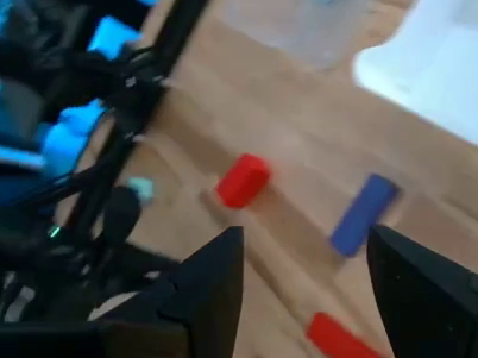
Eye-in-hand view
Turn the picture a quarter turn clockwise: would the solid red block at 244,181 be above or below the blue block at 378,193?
above
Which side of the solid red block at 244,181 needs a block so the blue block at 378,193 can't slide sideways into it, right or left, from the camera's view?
right
